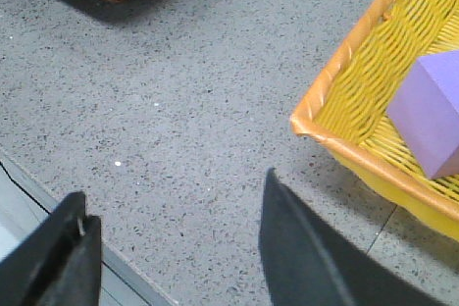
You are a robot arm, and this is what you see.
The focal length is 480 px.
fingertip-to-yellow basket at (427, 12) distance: 38.2 cm.
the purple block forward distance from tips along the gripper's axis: 18.7 cm.
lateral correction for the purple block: Right.
